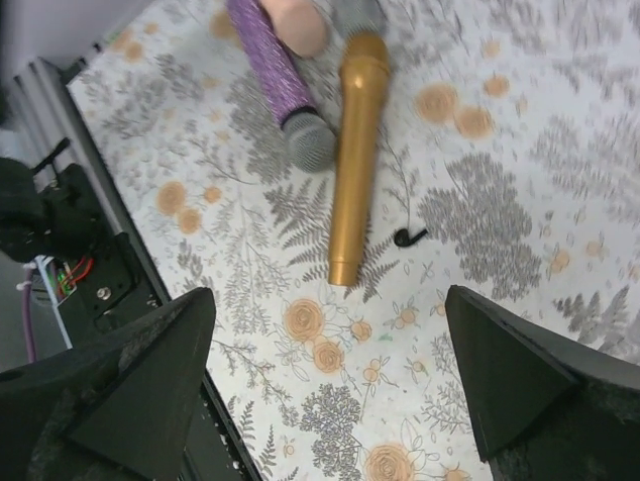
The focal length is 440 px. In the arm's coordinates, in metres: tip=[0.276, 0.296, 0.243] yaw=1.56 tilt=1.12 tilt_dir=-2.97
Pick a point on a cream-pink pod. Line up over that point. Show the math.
Cream-pink pod: pixel (297, 18)
Going straight down, the gripper lands at: (432, 320)
Offset right in the picture: about -0.110 m
Offset up in the picture: about 0.293 m
Picture right, in the arm's axes = (cos(yaw), sin(yaw)) = (cos(1.56), sin(1.56)) = (0.011, 1.000)
Picture up, in the arm's axes = (-sin(yaw), cos(yaw)) = (-1.000, 0.011)
Move = offset right * picture right + offset up * picture up = -0.110 * (0.011, 1.000) + 0.293 * (-1.000, 0.011) = (-0.294, -0.107) m
New position = tip + move = (0.276, 0.296) + (-0.294, -0.107) = (-0.018, 0.189) m
Length of the move = sqrt((-0.294)^2 + (-0.107)^2) = 0.313 m
Lined up before the move (within 0.02 m)? 0.313 >= 0.02, so no
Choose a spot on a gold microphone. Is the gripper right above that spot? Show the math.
Gold microphone: pixel (364, 71)
Going straight down, the gripper lands at: (432, 320)
Offset right in the picture: about -0.044 m
Offset up in the picture: about 0.223 m
Picture right, in the arm's axes = (cos(yaw), sin(yaw)) = (cos(1.56), sin(1.56)) = (0.011, 1.000)
Picture up, in the arm's axes = (-sin(yaw), cos(yaw)) = (-1.000, 0.011)
Move = offset right * picture right + offset up * picture up = -0.044 * (0.011, 1.000) + 0.223 * (-1.000, 0.011) = (-0.223, -0.042) m
New position = tip + move = (0.276, 0.296) + (-0.223, -0.042) = (0.053, 0.254) m
Length of the move = sqrt((-0.223)^2 + (-0.042)^2) = 0.227 m
Lined up (within 0.02 m)? 0.227 >= 0.02, so no
